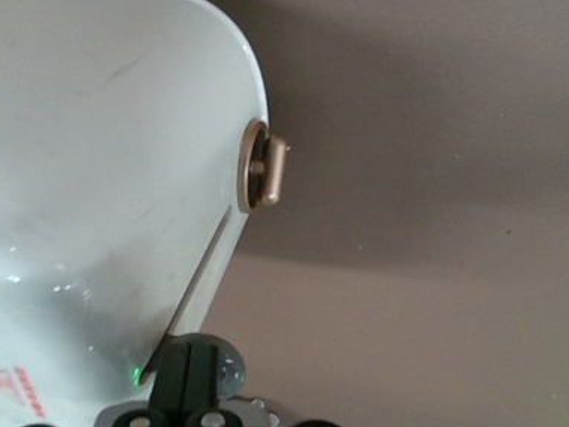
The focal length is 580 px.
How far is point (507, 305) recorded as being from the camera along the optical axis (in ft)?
1.042

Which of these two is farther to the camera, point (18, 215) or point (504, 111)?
point (504, 111)

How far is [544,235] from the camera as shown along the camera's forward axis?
284 millimetres

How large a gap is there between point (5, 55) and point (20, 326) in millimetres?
89

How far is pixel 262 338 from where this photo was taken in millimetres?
384

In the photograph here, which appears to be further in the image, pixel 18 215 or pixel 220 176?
pixel 220 176

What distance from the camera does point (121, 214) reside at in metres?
0.149

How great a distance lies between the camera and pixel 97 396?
0.501 feet

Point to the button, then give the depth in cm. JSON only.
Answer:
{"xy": [269, 172], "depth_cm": 23.6}

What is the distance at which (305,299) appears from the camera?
35.0 cm

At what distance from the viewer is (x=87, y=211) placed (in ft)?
0.465

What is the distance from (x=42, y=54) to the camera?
0.173 meters

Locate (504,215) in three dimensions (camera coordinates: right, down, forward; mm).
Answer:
(103, 0, 282)

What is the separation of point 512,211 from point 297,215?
0.104 meters

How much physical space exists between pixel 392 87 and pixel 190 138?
10.8 cm

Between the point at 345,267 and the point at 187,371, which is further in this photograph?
the point at 345,267

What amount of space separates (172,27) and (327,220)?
0.468 ft

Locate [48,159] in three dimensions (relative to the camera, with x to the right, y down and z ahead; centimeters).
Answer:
(-6.1, -1.4, 14.3)
